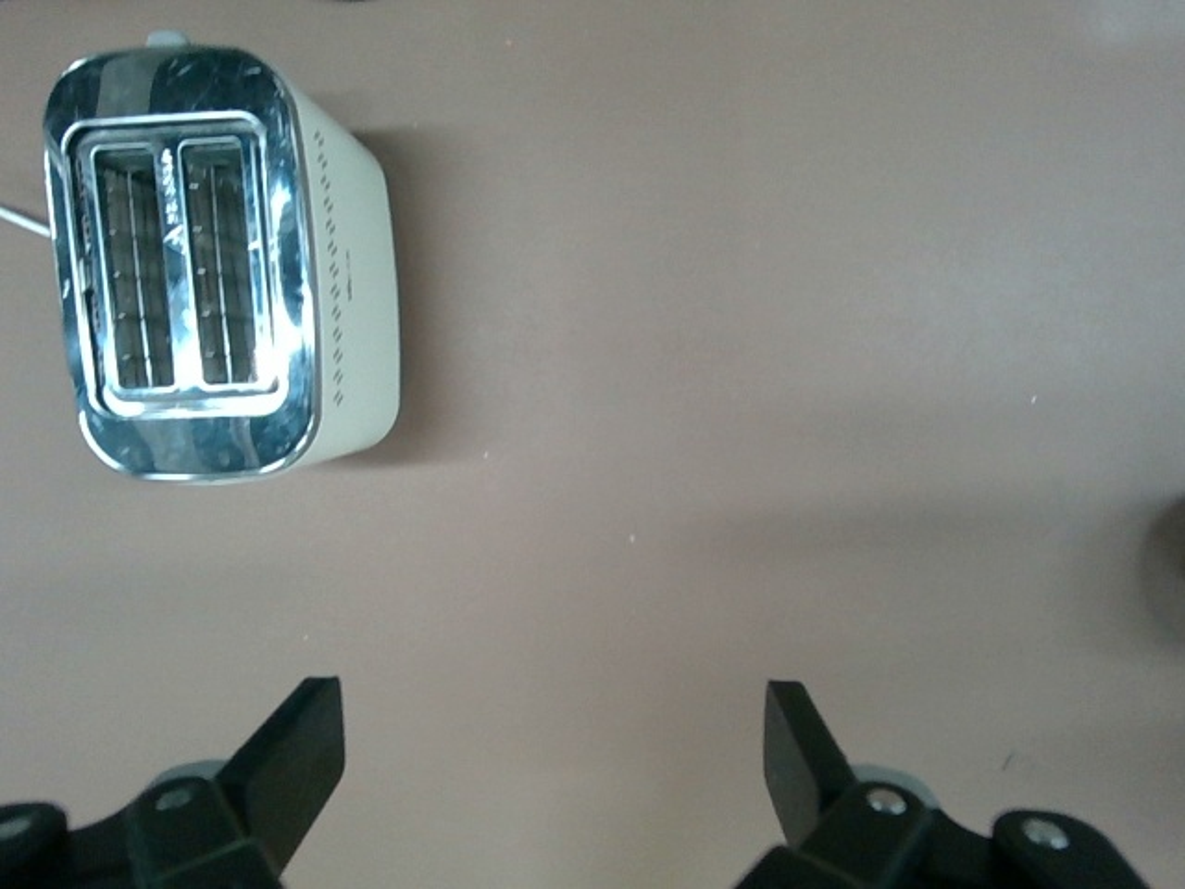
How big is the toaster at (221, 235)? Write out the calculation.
Actual size ≈ 23.9 cm
Edges: (199, 47), (251, 476)
Size in the image = √((251 - 199)² + (476 - 47)²) = 432 px
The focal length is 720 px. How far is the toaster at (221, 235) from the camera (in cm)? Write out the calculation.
Depth = focal length × actual size / size in the image = 720 × 23.9 / 432 = 39.8 cm
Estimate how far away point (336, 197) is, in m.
0.448
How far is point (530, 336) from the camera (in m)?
0.582
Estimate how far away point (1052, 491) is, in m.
0.579
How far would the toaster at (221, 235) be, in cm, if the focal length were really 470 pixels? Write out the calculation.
Depth = focal length × actual size / size in the image = 470 × 23.9 / 432 = 26.0 cm
